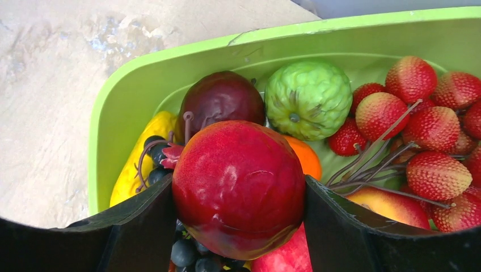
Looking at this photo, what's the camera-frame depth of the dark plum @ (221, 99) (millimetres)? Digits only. 197
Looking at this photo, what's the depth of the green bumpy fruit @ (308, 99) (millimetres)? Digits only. 186
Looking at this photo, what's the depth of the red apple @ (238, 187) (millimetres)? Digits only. 106
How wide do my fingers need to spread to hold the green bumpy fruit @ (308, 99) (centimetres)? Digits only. 7.0
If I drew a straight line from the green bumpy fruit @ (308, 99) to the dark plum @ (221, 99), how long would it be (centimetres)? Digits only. 6.8
